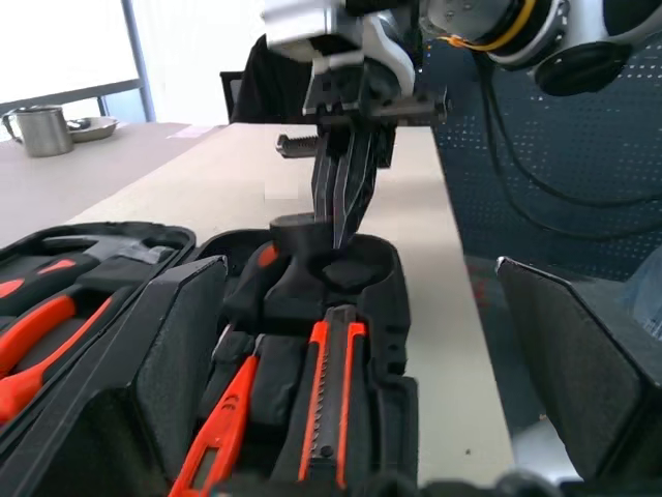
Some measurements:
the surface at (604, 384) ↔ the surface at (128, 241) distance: 32 cm
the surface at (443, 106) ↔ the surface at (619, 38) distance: 16 cm
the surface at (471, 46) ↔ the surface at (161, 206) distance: 33 cm
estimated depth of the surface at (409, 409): 17 cm
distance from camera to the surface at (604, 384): 7 cm
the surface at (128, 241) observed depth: 32 cm
